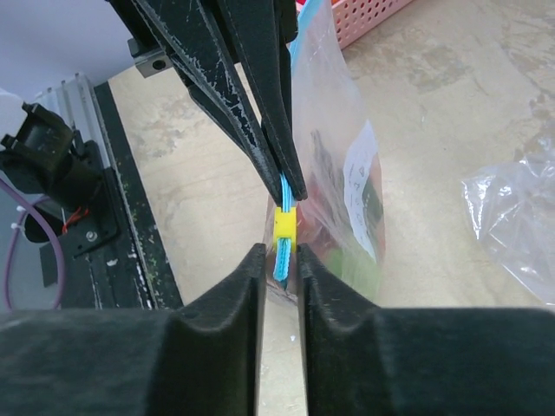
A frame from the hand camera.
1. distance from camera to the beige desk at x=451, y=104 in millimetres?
446 millimetres
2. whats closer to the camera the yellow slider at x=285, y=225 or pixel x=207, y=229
the yellow slider at x=285, y=225
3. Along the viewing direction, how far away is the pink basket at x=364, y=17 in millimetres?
510 millimetres
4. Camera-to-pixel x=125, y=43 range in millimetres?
635 millimetres
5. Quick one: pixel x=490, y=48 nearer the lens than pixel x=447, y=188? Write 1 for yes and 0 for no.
0
